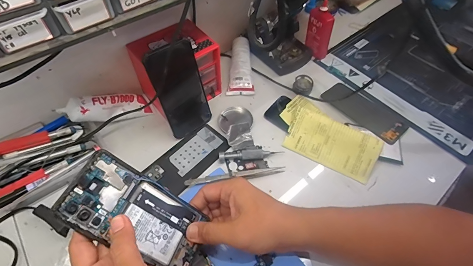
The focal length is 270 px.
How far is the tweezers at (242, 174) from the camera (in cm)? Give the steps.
Opposite edges: (184, 183), (284, 169)
True size parallel to the image plane ≈ 15.9 cm
Apparent size = √((284 − 184)² + (183 − 169)²) = 101 px
Distance from the camera = focal length × true size / apparent size = 270 × 15.9 / 101 = 42.5 cm
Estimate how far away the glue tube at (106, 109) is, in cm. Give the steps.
Opposite edges: (55, 110), (146, 102)
True size parallel to the image plane ≈ 15.9 cm
Apparent size = √((146 − 55)² + (110 − 102)²) = 91 px
Distance from the camera = focal length × true size / apparent size = 270 × 15.9 / 91 = 47.2 cm
